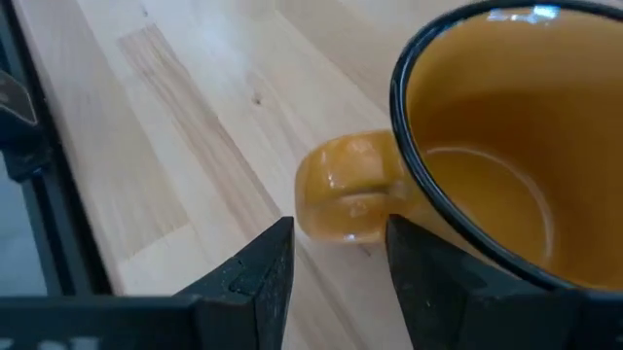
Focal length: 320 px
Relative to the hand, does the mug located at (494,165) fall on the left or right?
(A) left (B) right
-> (B) right
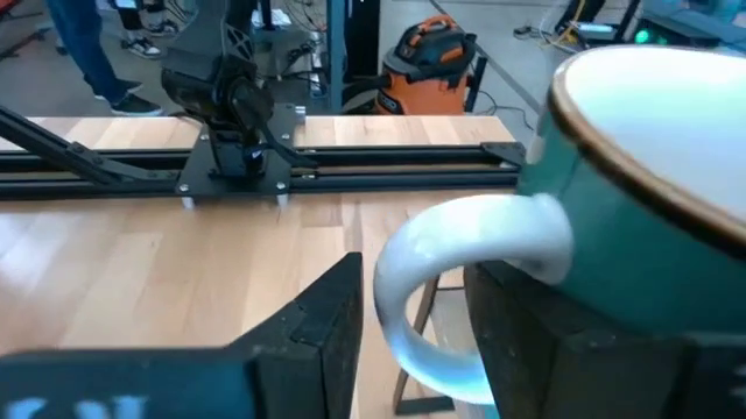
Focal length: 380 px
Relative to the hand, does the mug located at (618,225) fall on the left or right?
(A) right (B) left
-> (A) right
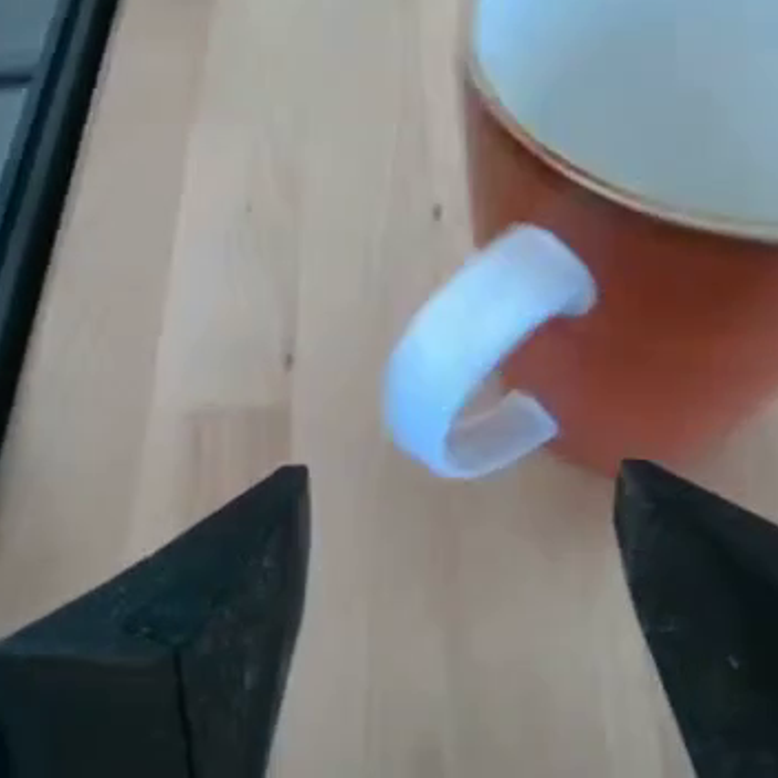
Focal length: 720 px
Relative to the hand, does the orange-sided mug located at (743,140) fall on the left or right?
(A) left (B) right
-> (B) right
